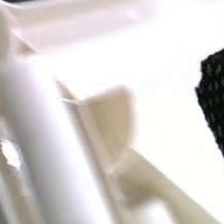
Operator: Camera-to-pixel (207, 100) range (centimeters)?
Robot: 10.1 centimeters.
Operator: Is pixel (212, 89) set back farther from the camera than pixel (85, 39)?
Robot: No.
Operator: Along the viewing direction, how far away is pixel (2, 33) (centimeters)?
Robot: 19.9 centimeters.
